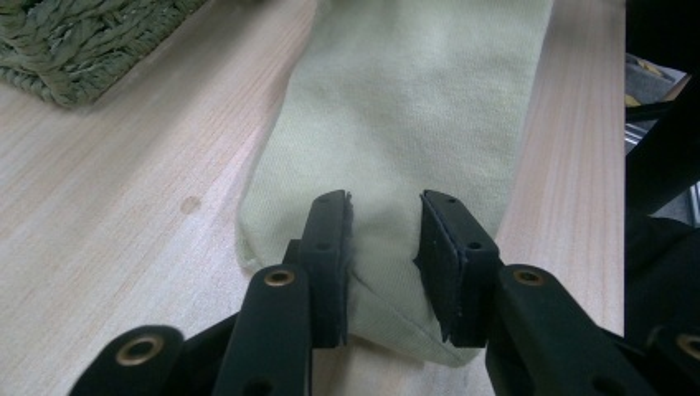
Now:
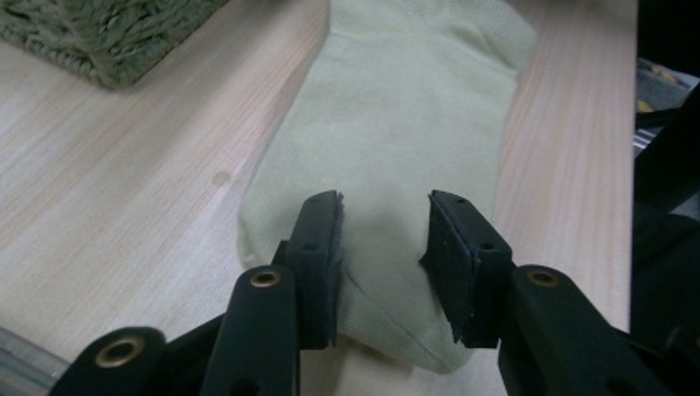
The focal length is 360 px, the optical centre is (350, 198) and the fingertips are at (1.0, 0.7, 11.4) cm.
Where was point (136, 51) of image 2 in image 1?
[95, 67]
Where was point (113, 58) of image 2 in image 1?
[67, 76]
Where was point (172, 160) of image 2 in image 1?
[136, 187]
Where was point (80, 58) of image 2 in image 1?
[30, 76]
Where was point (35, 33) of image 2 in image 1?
out of view
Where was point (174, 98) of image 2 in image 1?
[138, 116]
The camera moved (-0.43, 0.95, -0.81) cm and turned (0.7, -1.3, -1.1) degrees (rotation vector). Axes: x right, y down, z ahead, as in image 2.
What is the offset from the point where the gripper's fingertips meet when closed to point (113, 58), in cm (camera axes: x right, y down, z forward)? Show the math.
In image 1: (67, 76)
Lens distortion: small
With the camera's turn undone = (67, 76) rotated by (-0.7, 1.3, 1.1) degrees = (83, 78)
Disparity in x = 83 - 113 = -30 px
Pixels from centre = 83 - 350 = -267 px
Depth = (focal length · move right - pixels from centre · move ahead) / disparity = (360 · (-0.43) - (-267) · (-0.81)) / (-30) = (-154.8 - 216.27) / (-30) = -371.07 / (-30) = 12.4 cm
Right of the camera ≈ -8.3 cm
Down from the camera ≈ -4.9 cm
Offset = (right, down, depth) - fingertips = (-8.3, -4.9, 12.4) - (1.0, 0.7, 11.4) = (-9.3, -5.6, 1.0) cm
Between the fingers? no
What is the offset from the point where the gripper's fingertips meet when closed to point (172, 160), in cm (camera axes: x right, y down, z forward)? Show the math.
In image 1: (136, 187)
Lens distortion: small
With the camera's turn undone = (136, 187) rotated by (-0.7, 1.3, 1.1) degrees = (147, 188)
Disparity in y = 188 - 160 = 28 px
Pixels from centre = 188 - 198 = -10 px
Depth = (focal length · move down - pixels from centre · move ahead) / disparity = (360 · 0.95 - (-10) · (-0.81)) / 28 = (342 - 8.1) / 28 = 333.9 / 28 = 11.9 cm
Right of the camera = (x - centre x) · depth / focal length = (172 - 350) · 11.9 / 360 = -5.9 cm
Down from the camera = (y - centre y) · depth / focal length = (160 - 198) · 11.9 / 360 = -1.3 cm
Offset = (right, down, depth) - fingertips = (-5.9, -1.3, 11.9) - (1.0, 0.7, 11.4) = (-6.9, -2.0, 0.5) cm
Between the fingers? no
